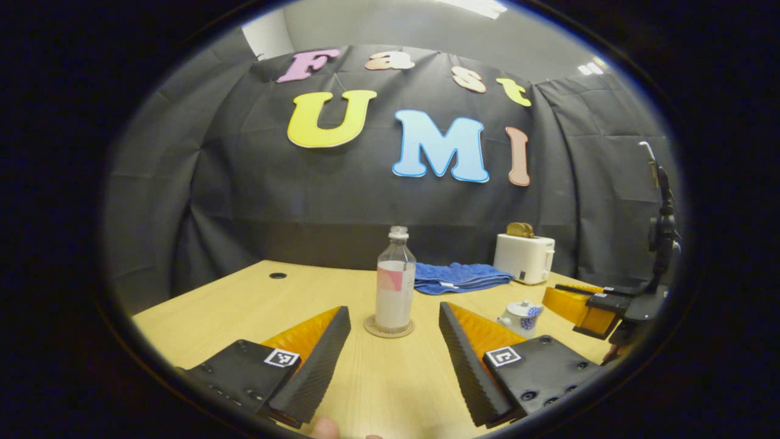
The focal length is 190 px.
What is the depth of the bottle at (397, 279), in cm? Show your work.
Physical size ≈ 5.8 cm
Opposite edges: (377, 278), (413, 280)
Size in the image = sqrt((413 - 377)^2 + (280 - 278)^2) = 36 px
Depth = focal length * physical size / size in the image = 190 * 5.8 / 36 = 30.6 cm
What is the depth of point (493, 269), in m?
0.628
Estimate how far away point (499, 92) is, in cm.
70.8
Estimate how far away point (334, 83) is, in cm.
63.9
